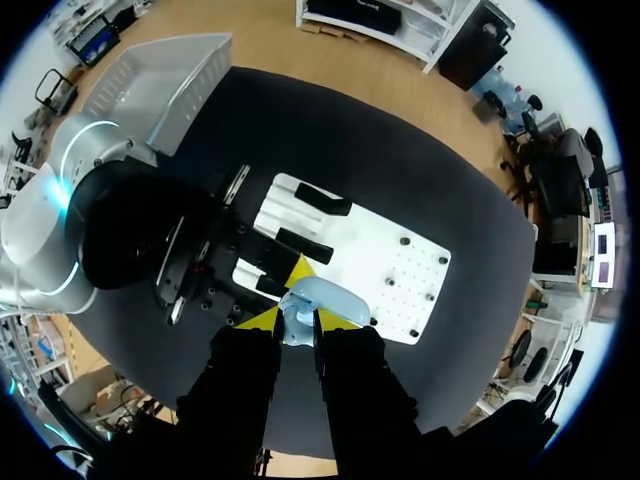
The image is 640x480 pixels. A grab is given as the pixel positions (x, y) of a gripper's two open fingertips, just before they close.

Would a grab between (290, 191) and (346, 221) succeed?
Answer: Yes

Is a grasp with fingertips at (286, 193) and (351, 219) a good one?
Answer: Yes

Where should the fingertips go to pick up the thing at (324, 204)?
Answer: [[314, 218], [326, 188]]

